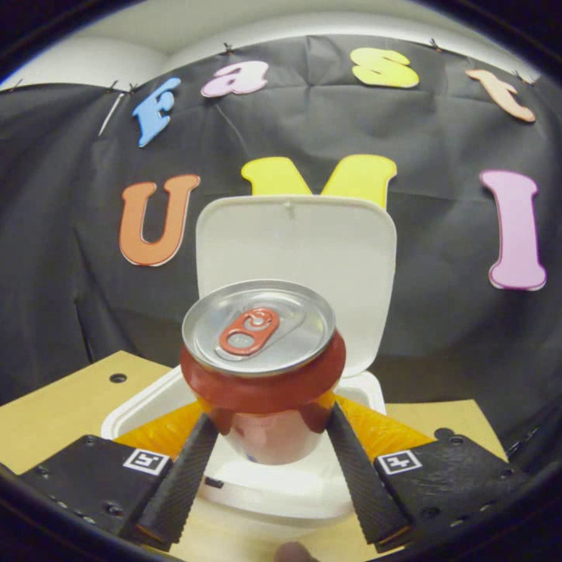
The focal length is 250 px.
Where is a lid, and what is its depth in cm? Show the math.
Pixel: (257, 325)
Endpoints: (183, 334), (334, 321)
Span in pixels = sqrt((334 - 183)^2 + (334 - 321)^2) = 152 px
Actual span ≈ 5.4 cm
Depth = focal length * actual span / span in pixels = 250 * 5.4 / 152 = 8.9 cm
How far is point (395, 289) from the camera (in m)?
0.468
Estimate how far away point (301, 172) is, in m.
0.499
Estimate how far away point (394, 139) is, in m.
0.413
